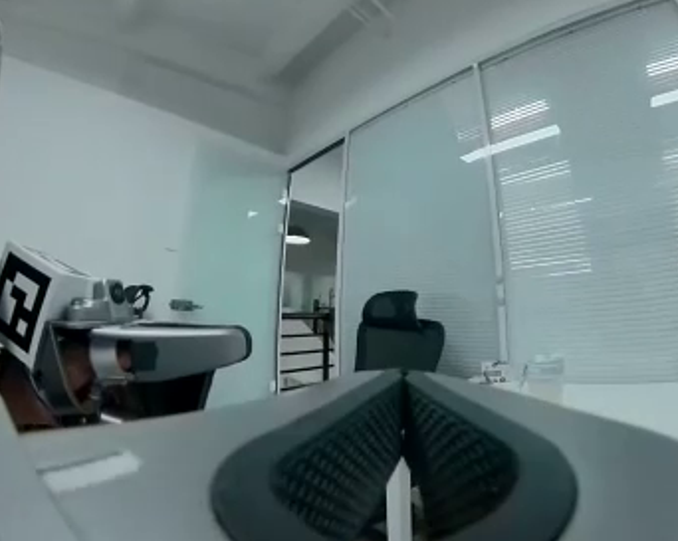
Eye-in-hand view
Which sits closer to the camera, the bottle seen at (542, 371) or point (151, 74), in this frame? Tell me briefly.

the bottle seen at (542, 371)

Report the point-to-point distance between point (441, 115) and the bottle seen at (542, 371). [metres] Tell me briefly.

roughly 1.43 m

Check if point (175, 177) is closer to camera than point (369, 108). (yes/no)

No.

Distance of point (607, 298) relative to point (427, 149)? [metres] Tell me briefly.

Somewhere around 1.18 m.

